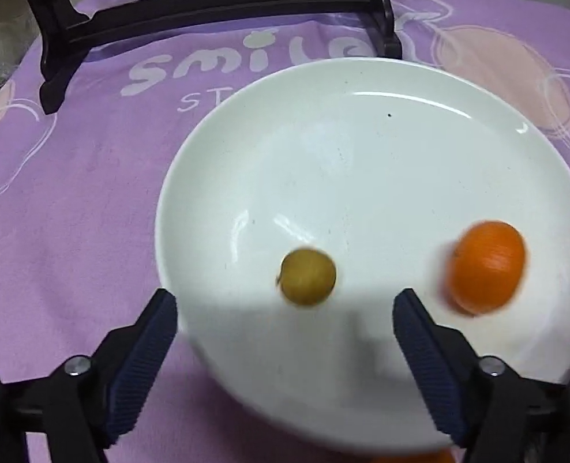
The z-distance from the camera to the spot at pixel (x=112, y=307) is 18.1cm.
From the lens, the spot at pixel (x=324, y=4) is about 29.5cm away.
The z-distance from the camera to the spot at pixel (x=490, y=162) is 21.7cm.
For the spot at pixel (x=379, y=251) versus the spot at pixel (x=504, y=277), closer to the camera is the spot at pixel (x=504, y=277).
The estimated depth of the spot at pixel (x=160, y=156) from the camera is 23.4cm.
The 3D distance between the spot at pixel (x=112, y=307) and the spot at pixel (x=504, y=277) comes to 20.1cm.
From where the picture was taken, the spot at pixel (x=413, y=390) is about 14.8cm away.
